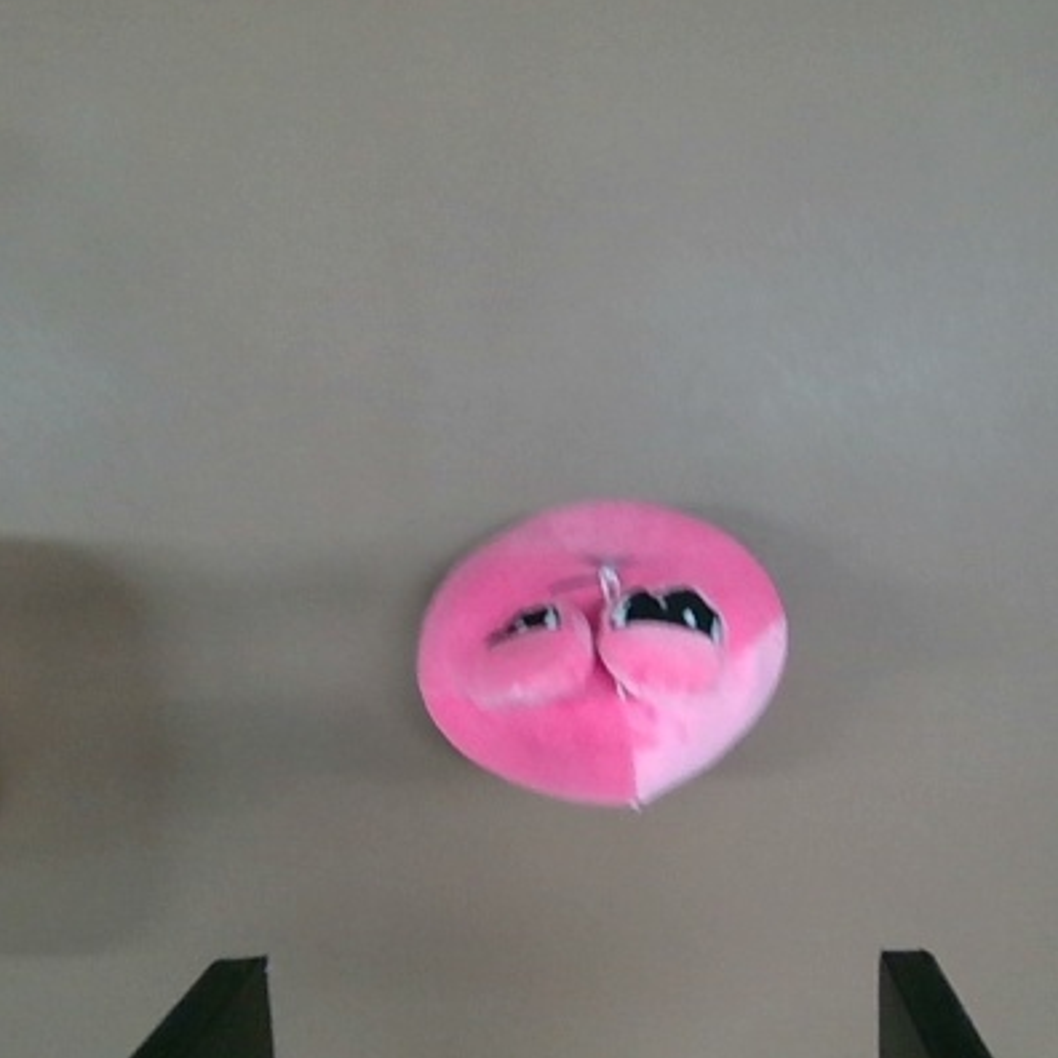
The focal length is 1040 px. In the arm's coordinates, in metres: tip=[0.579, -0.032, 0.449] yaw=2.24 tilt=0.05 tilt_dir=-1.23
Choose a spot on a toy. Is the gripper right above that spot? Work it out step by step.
Toy: pixel (605, 642)
Where the gripper would land: (642, 671)
Gap right in the image ≈ -0.016 m
Gap up in the image ≈ 0.011 m
Image right, in the arm's axes = (cos(yaw), sin(yaw)) = (cos(2.24), sin(2.24)) = (-0.620, 0.784)
Image up, in the arm's axes = (-sin(yaw), cos(yaw)) = (-0.784, -0.620)
Move = gap right × image right + gap up × image up = -0.016 × (-0.620, 0.784) + 0.011 × (-0.784, -0.620) = (0.001, -0.019) m
New position = tip + move = (0.579, -0.032) + (0.001, -0.019) = (0.580, -0.051) m
Distance to move = √(0.001² + (-0.019)²) = 0.019 m
Lined up (within 0.02 m)? 0.019 < 0.02, so yes
